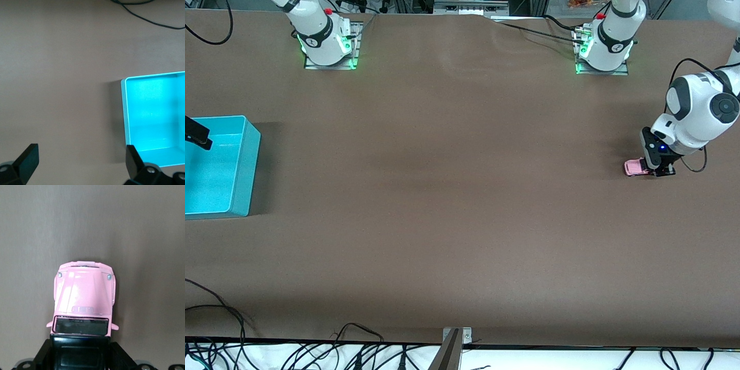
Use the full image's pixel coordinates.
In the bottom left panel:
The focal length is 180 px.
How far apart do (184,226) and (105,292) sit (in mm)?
97

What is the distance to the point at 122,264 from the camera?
0.170 m

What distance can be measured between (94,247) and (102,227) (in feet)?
0.064

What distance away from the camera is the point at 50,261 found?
17.1 centimetres

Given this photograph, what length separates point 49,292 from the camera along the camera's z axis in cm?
17.4

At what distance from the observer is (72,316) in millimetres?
133

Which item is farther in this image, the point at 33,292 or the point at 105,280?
the point at 33,292

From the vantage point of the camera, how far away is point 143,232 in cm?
16.7

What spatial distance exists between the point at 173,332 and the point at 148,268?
6.8cm

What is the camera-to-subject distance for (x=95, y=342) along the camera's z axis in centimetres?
12.7

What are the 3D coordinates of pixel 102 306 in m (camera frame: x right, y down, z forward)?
(0.008, 0.022, 0.136)

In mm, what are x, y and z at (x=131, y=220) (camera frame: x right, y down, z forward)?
(35, -52, 166)

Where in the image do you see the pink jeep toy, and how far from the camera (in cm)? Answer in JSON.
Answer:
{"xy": [84, 300], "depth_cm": 13.6}

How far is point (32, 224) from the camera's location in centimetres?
16.8

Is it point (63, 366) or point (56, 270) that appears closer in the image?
point (63, 366)

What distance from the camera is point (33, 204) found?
0.166 meters

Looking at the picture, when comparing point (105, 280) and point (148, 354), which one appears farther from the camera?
point (148, 354)
